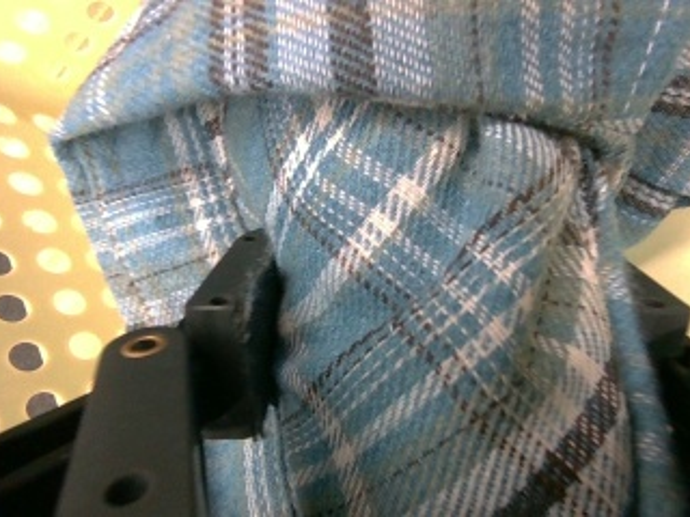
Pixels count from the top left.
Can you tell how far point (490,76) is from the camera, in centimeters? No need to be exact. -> About 7cm
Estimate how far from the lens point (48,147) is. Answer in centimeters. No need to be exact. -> About 17cm
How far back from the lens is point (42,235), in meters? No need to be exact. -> About 0.15m
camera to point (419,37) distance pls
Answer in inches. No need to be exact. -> About 3in
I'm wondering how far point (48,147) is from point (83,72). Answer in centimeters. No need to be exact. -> About 3cm
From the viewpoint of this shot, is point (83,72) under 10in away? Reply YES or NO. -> YES
